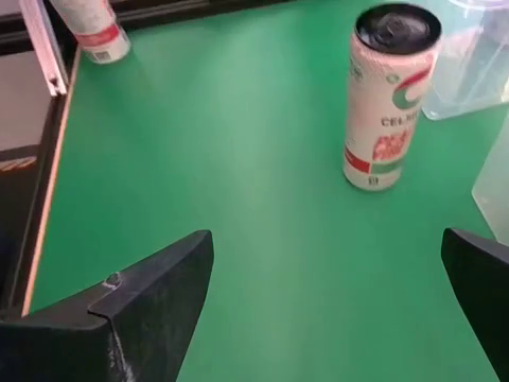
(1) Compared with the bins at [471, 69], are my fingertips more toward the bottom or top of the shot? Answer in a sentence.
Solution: The fingertips are closer to the bottom edge than the bins at [471, 69].
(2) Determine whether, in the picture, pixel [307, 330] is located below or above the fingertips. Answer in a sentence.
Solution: In the picture, pixel [307, 330] is below the fingertips.
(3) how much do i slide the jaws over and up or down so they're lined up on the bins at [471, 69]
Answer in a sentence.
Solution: The in-plane displacement between the gripper axis and the bins at [471, 69] amounts to 0.145m to the right and 0.049m up.
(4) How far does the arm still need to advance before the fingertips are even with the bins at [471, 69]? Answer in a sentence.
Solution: To be level with the bins at [471, 69], the gripper must still advance 0.238m.
